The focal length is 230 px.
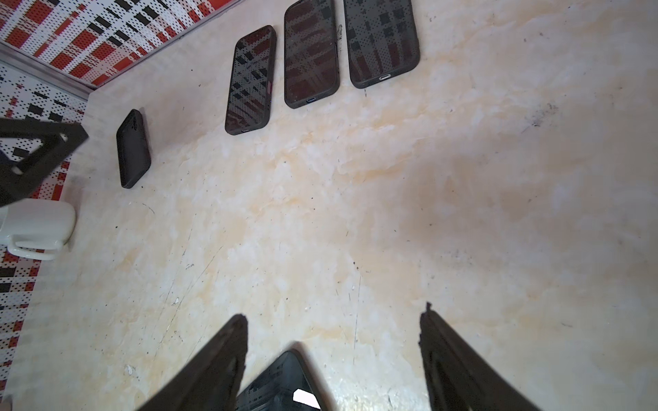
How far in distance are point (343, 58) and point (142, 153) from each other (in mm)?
399

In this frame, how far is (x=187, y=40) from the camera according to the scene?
454 mm

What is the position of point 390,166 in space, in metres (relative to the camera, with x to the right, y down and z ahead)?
(0.055, -0.030, 0.223)

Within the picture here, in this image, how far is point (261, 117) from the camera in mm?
303

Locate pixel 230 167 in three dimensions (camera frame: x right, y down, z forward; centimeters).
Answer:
(-14.2, -4.2, 31.9)

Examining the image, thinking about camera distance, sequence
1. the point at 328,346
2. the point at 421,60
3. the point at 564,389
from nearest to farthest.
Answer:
the point at 564,389, the point at 328,346, the point at 421,60

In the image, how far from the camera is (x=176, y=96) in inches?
16.71

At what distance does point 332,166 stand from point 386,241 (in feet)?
0.31

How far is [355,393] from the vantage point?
194mm

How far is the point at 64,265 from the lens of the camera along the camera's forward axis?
1.527ft

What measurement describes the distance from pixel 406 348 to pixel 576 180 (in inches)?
6.72

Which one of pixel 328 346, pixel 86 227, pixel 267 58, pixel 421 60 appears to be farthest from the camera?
pixel 86 227

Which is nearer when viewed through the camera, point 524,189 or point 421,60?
point 524,189

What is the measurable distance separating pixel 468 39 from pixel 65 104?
951 mm

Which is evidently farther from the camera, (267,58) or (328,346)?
(267,58)

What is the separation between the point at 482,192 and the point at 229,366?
0.20m

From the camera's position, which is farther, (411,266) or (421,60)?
(421,60)

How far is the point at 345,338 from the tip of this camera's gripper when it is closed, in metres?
0.13

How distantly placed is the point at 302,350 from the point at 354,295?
0.238 ft

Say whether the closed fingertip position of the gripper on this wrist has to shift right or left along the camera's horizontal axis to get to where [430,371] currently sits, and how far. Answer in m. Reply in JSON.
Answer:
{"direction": "right", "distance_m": 0.037}

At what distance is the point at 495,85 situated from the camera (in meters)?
0.20

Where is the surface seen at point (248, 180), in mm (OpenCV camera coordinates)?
(-110, -24, 299)

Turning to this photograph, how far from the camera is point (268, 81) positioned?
31.4 cm

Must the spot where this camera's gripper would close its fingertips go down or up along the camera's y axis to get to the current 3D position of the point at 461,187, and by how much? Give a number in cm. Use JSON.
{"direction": "up", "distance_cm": 6.0}

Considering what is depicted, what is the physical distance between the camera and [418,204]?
0.672ft

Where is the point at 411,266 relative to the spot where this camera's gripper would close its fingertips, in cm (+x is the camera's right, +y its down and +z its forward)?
(6.8, 0.3, 10.2)

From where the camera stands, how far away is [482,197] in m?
0.19
